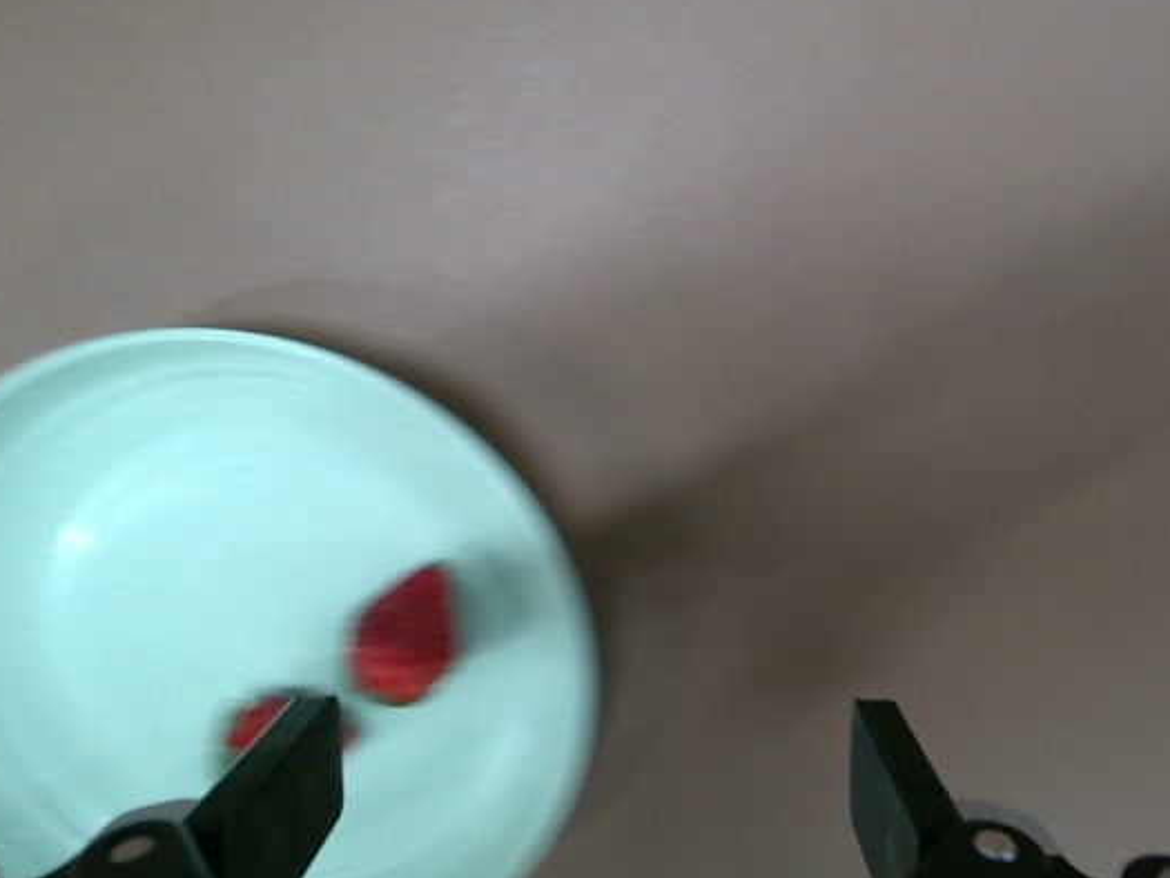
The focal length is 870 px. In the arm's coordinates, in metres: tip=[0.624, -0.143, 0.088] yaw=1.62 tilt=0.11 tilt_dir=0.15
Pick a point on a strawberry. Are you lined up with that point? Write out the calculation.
Strawberry: at (402, 649)
Spot straight below the gripper: (614, 540)
Gap right in the picture ≈ -0.057 m
Gap up in the picture ≈ -0.019 m
Picture right, in the arm's axes = (cos(yaw), sin(yaw)) = (cos(1.62), sin(1.62)) = (-0.049, 0.999)
Picture up, in the arm's axes = (-sin(yaw), cos(yaw)) = (-0.999, -0.049)
Move = gap right × picture right + gap up × picture up = -0.057 × (-0.049, 0.999) + (-0.019) × (-0.999, -0.049) = (0.022, -0.056) m
Target = tip + move = (0.624, -0.143) + (0.022, -0.056) = (0.646, -0.199) m
Length of the move = √(0.022² + (-0.056)²) = 0.060 m
Lined up (within 0.02 m)? 0.060 ≥ 0.02, so no
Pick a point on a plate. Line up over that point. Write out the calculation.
Plate: at (172, 509)
Spot straight below the gripper: (614, 540)
Gap right in the picture ≈ -0.125 m
Gap up in the picture ≈ 0.015 m
Picture right, in the arm's axes = (cos(yaw), sin(yaw)) = (cos(1.62), sin(1.62)) = (-0.049, 0.999)
Picture up, in the arm's axes = (-sin(yaw), cos(yaw)) = (-0.999, -0.049)
Move = gap right × picture right + gap up × picture up = -0.125 × (-0.049, 0.999) + 0.015 × (-0.999, -0.049) = (-0.009, -0.126) m
Target = tip + move = (0.624, -0.143) + (-0.009, -0.126) = (0.615, -0.269) m
Length of the move = √((-0.009)² + (-0.126)²) = 0.126 m
Lined up already (within 0.02 m)? 0.126 ≥ 0.02, so no
